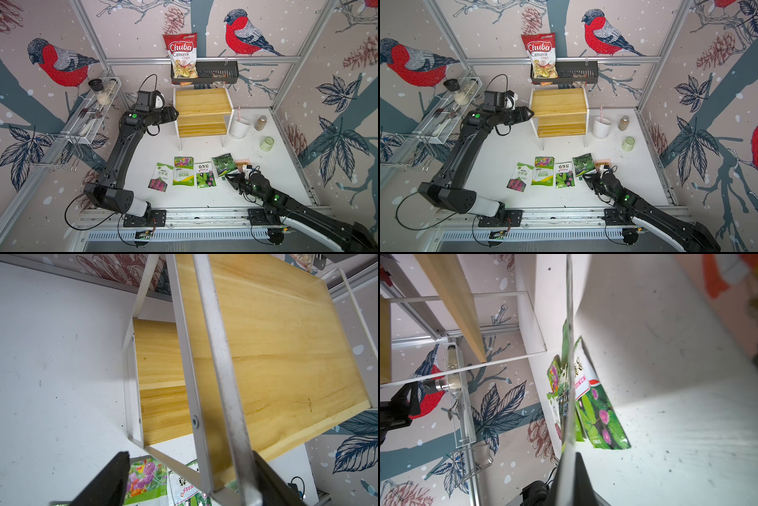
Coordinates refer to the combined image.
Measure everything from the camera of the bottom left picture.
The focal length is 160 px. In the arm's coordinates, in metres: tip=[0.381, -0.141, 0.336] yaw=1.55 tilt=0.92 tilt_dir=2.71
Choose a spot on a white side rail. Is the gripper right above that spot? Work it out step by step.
White side rail: pixel (218, 355)
Going straight down, the gripper lands at: (120, 436)
Gap right in the image ≈ -0.001 m
Gap up in the image ≈ 0.047 m
Image right, in the arm's axes = (cos(yaw), sin(yaw)) = (cos(1.55), sin(1.55)) = (0.021, 1.000)
Image up, in the arm's axes = (-sin(yaw), cos(yaw)) = (-1.000, 0.021)
Move = gap right × image right + gap up × image up = -0.001 × (0.021, 1.000) + 0.047 × (-1.000, 0.021) = (-0.047, 0.000) m
Goal = tip + move = (0.381, -0.141) + (-0.047, 0.000) = (0.334, -0.141) m
Distance to move = √((-0.047)² + 0.000²) = 0.047 m
Lined up (within 0.02 m)? 0.047 ≥ 0.02, so no
